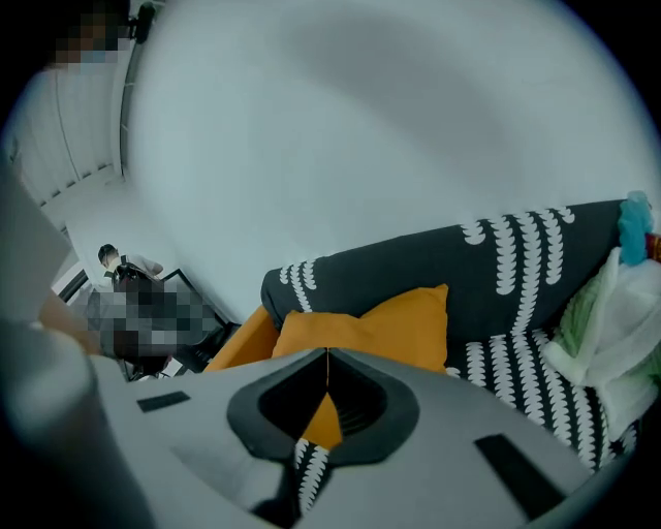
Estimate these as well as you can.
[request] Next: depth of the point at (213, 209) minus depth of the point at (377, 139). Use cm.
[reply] About 34.1 centimetres.
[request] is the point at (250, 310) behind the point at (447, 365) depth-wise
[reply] Yes.
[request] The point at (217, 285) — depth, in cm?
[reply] About 106.9 centimetres.
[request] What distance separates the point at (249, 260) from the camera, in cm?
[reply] About 69.6 centimetres.
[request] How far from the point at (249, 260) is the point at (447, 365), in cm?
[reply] About 84.3 centimetres.
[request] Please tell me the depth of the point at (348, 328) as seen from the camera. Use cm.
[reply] About 32.5 centimetres.
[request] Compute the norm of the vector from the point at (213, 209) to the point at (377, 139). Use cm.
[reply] About 74.0 centimetres.
